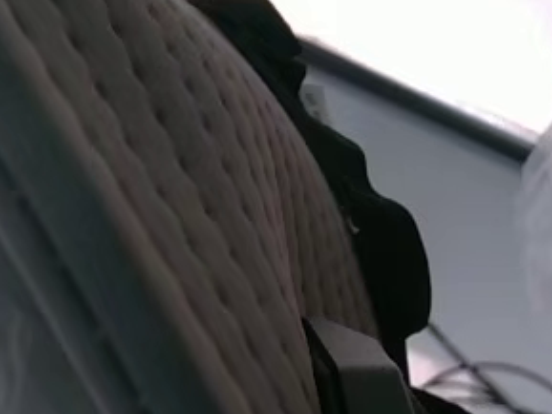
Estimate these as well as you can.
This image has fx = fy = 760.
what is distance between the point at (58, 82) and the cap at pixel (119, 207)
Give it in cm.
1.3
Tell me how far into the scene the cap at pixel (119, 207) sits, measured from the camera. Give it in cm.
6.2
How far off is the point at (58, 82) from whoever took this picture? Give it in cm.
6.5
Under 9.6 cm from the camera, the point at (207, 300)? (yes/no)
Yes.
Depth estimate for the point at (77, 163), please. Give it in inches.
2.4
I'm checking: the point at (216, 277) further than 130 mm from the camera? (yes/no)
No.
